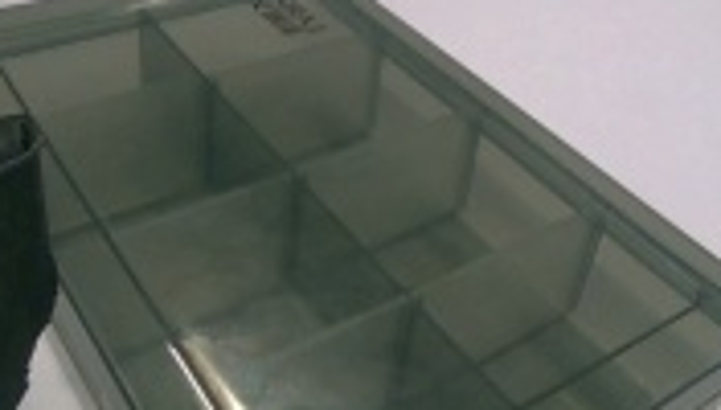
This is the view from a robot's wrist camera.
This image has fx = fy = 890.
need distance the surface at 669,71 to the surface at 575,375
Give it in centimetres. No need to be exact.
23 cm.
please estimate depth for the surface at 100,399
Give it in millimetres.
180 mm.
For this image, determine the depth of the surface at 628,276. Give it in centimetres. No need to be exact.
21 cm.
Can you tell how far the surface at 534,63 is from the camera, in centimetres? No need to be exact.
36 cm.
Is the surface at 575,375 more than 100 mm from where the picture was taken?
Yes.
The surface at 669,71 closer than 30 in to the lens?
Yes.
